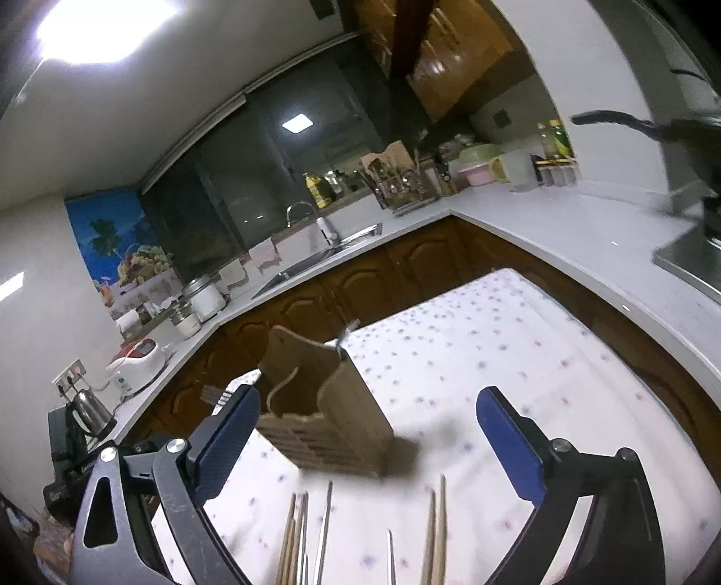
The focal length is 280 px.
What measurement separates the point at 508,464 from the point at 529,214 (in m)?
0.724

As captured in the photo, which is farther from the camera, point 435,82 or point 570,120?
point 435,82

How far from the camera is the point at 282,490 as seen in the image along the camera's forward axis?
0.996 ft

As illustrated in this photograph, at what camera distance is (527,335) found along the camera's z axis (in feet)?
1.134

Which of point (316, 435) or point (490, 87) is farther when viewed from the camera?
point (490, 87)

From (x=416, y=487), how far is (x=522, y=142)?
1.516 metres

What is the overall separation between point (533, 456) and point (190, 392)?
143.4 cm

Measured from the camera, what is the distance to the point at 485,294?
499mm

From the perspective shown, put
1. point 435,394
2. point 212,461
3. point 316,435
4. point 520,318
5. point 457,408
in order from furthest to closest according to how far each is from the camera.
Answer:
point 520,318 > point 435,394 > point 457,408 > point 316,435 > point 212,461

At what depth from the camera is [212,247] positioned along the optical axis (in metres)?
2.029

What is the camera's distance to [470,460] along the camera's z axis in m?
0.238

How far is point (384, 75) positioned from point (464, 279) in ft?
5.067

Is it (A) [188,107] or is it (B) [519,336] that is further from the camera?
(A) [188,107]

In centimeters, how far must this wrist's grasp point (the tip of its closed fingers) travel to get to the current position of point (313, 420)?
13.9

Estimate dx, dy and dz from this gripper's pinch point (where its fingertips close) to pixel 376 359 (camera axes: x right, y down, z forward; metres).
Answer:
(0.016, 0.055, 0.364)

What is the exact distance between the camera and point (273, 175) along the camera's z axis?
1.791 metres

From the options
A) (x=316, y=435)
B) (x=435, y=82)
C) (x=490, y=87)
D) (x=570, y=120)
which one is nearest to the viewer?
(x=316, y=435)

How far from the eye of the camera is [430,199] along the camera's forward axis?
1513 millimetres

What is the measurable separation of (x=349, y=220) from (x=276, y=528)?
168.6 centimetres

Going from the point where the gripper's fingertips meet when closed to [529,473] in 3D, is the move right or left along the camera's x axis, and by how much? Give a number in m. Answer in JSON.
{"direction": "right", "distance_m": 0.047}

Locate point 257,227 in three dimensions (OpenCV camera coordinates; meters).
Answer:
(-0.833, -0.622, 1.953)

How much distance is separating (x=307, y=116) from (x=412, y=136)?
2.490 feet

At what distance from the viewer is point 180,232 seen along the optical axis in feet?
6.473

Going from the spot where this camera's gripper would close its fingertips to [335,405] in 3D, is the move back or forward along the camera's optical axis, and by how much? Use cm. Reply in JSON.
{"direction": "forward", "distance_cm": 10.9}

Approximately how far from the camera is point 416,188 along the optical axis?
144.6 cm

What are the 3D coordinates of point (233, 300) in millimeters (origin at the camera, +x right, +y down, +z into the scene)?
(-986, -60, 1896)

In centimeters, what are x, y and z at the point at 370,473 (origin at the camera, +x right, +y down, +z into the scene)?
(0.4, 18.5, 27.5)
